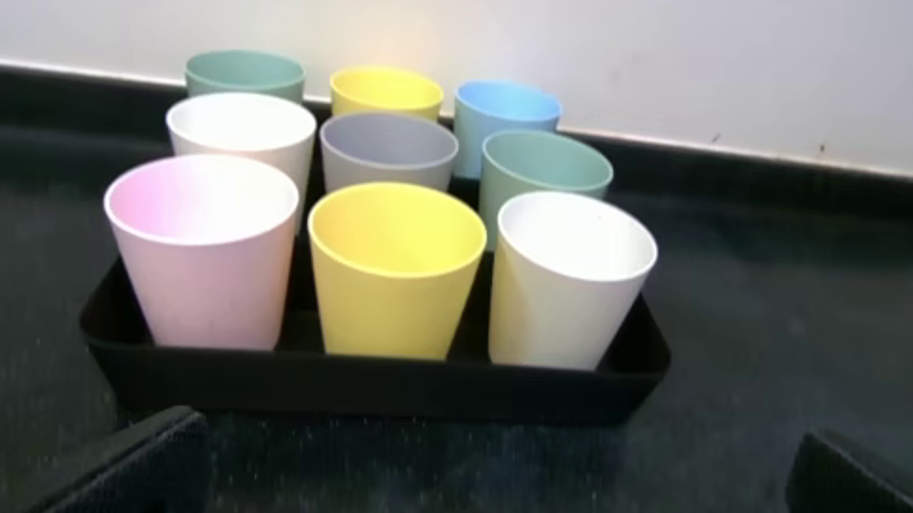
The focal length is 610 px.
Operator: From the camera's view, which side of the yellow cup at x=395, y=232 should I push, right or left, to slide it toward the white cup at x=563, y=321?
A: right
B: left
Robot: B: left
Operator: If the wrist camera rolled 180 degrees about its lens axis, on which side of the yellow cup at x=395, y=232 would the pink cup at x=202, y=208 appear, left or right?
A: right
B: left
Robot: A: right
Operator: If you crop this photo from the top edge downward, is the pink cup at x=202, y=208 the last of the two to be cut away, compared with the white cup at x=563, y=321?
A: yes
B: no
Robot: B: no
